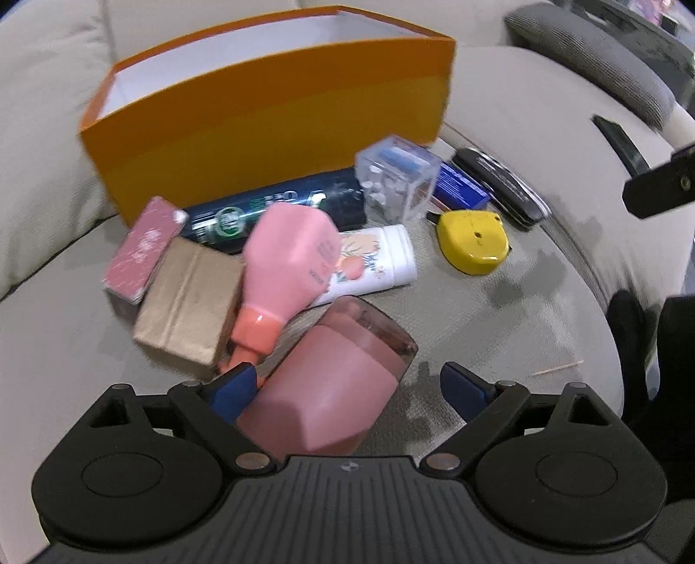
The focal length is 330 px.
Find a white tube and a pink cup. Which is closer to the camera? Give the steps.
White tube: at (374, 260), depth ≈ 20.2 cm
Pink cup: at (330, 391), depth ≈ 14.2 cm
Depths: 14.2 < 20.2
Closer: pink cup
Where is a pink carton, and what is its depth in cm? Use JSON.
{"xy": [143, 247], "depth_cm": 14.8}
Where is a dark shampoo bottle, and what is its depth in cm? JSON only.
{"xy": [250, 211], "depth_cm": 21.2}
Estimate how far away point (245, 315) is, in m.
0.172
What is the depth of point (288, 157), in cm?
23.3
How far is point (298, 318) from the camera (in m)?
0.207
